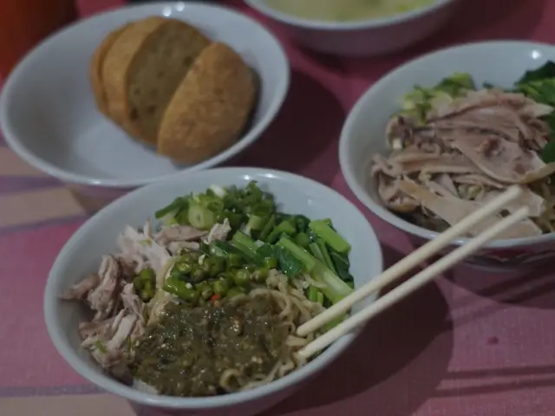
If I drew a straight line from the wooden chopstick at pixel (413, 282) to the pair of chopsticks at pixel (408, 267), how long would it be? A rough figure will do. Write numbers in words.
one centimetre

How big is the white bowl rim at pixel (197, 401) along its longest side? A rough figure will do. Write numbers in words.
seventeen centimetres

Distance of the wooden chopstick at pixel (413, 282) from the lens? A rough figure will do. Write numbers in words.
fifty-one centimetres

